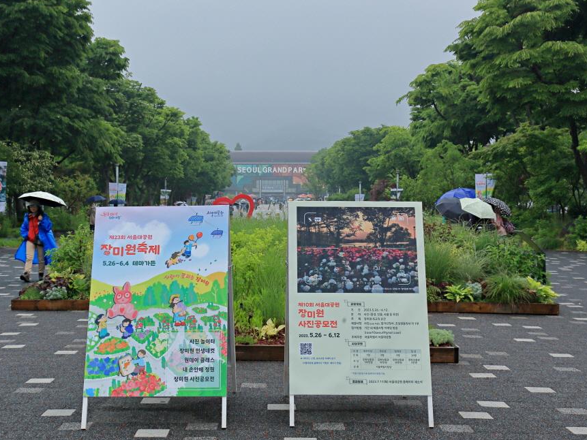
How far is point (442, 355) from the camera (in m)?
6.648
